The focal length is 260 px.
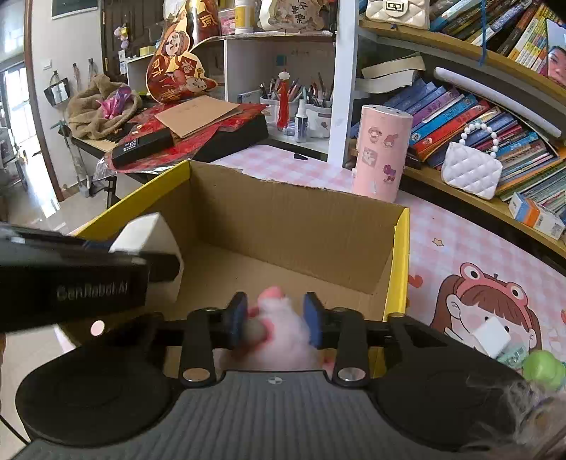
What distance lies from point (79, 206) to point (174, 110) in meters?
1.797

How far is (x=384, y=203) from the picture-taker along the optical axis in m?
0.231

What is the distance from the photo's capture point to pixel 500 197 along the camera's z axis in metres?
0.425

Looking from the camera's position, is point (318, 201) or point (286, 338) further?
point (318, 201)

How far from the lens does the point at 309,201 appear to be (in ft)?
0.865

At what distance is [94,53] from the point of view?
1.567 meters

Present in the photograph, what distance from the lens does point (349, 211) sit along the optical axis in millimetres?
252

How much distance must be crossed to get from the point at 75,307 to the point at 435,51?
2.198 feet

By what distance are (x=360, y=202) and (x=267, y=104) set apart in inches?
23.23

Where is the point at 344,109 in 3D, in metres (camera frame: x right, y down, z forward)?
(0.148, -0.268, 0.503)

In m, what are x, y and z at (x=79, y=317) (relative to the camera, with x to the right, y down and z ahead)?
(-0.061, 0.026, 0.063)

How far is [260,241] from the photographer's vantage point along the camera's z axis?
31.6 cm

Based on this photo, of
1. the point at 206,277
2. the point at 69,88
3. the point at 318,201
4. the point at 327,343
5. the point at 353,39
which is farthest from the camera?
the point at 69,88

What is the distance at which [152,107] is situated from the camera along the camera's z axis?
850mm

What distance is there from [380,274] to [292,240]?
10.5cm

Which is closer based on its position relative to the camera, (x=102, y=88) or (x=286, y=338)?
(x=286, y=338)

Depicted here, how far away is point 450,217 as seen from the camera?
43.4cm

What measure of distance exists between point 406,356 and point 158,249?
0.151 m

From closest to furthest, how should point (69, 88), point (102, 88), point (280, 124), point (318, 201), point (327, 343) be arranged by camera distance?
point (327, 343) → point (318, 201) → point (280, 124) → point (102, 88) → point (69, 88)

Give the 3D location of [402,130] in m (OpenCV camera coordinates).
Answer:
(0.205, -0.169, 0.366)

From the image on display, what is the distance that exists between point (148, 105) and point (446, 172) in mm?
1101

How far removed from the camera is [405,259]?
6.22 inches

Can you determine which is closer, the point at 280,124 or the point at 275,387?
the point at 275,387
